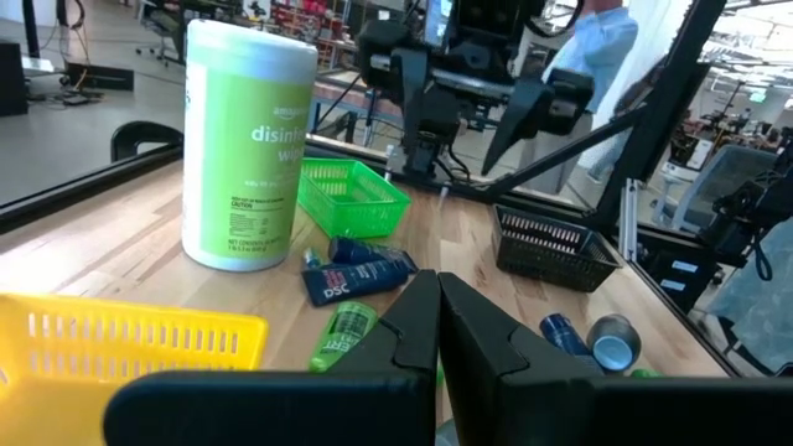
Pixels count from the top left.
Would lining up on the green bottle at <353, 320> mean heading right? Nope.
Am I to the right of the green basket at <362, 214>, meaning I should slide left? Yep.
How much approach distance remains between the fingertips and the green basket at <362, 214>? Around 37.8 centimeters.
